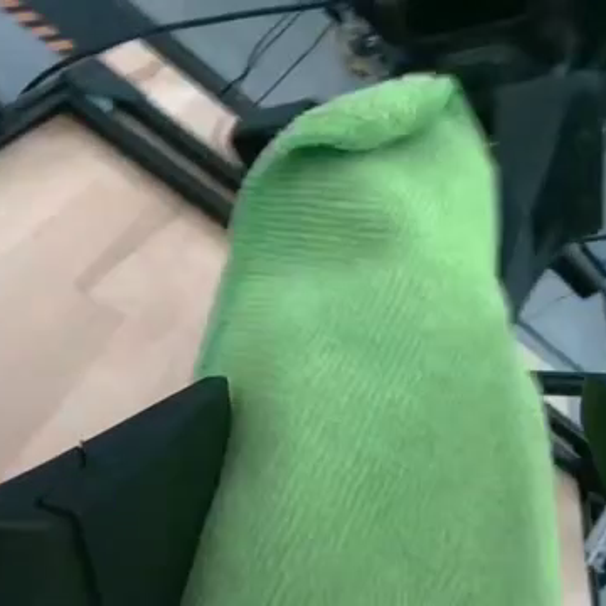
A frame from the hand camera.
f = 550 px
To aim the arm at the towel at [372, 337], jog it 8 millimetres left and 14 millimetres up.
